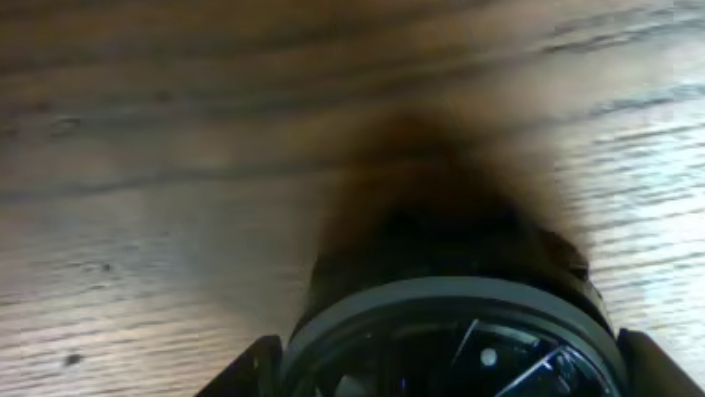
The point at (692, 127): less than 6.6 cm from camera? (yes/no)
No.

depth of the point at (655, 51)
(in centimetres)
Depth: 8.0 cm.

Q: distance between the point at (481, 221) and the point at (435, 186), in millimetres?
10 mm

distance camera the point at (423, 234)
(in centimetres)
Around 9.8 cm.

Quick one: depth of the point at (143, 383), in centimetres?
Estimated at 12.4 cm.

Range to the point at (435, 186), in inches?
The depth is 3.7 in.

